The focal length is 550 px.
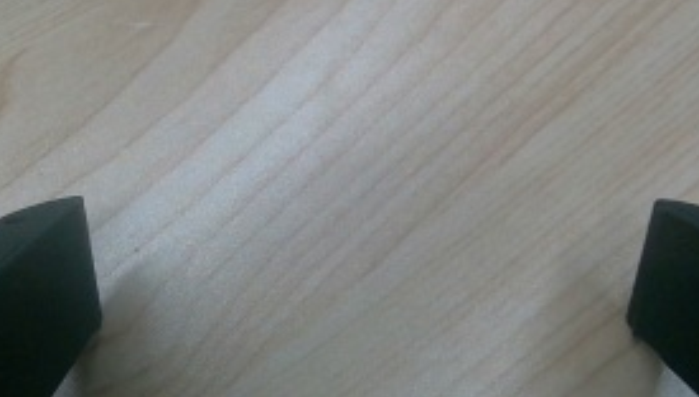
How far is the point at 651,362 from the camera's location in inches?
4.05

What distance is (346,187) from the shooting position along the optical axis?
0.115 metres

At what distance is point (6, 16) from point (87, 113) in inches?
1.50

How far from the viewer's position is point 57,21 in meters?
0.131

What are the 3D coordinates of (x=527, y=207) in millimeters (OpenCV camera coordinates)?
(36, 2, 115)

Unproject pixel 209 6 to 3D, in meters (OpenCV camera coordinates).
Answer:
(-0.035, -0.047, 0.136)

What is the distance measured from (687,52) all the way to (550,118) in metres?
0.041

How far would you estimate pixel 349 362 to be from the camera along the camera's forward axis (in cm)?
9.9

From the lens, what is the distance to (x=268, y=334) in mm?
101

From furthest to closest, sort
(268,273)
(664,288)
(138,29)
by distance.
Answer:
1. (138,29)
2. (268,273)
3. (664,288)

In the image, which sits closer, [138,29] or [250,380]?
[250,380]

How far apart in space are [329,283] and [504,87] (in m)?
0.062

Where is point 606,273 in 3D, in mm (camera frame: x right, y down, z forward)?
(50, 15, 110)

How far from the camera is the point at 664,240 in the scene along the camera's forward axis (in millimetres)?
84

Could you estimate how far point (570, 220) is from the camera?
0.115m

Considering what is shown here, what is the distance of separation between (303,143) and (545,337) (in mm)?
62

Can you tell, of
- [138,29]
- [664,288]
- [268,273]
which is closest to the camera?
[664,288]

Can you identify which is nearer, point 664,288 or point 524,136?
point 664,288

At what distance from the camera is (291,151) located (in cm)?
11.8

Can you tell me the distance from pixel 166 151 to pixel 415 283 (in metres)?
0.059

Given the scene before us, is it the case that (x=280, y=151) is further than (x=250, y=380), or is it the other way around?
(x=280, y=151)

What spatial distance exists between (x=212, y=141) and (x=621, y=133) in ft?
0.295

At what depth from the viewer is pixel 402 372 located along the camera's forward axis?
99 mm
